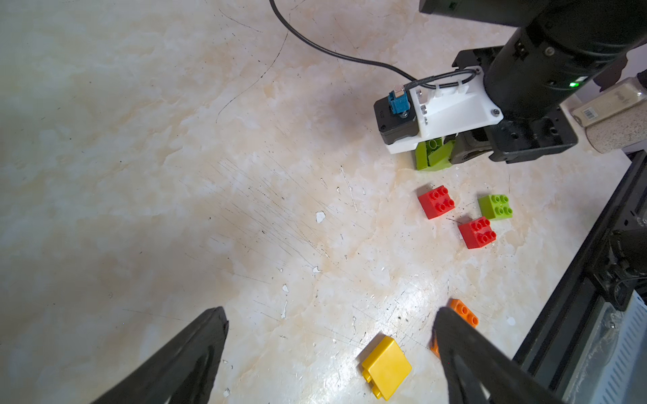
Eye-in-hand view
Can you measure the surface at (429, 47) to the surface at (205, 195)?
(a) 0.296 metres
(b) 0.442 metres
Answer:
b
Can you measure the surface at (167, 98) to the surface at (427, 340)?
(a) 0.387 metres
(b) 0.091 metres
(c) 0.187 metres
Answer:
a
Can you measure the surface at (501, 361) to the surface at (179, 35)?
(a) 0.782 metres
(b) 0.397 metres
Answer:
b
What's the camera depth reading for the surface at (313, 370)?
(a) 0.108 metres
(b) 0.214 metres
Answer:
b
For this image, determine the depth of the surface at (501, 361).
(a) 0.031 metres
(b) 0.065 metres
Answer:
b
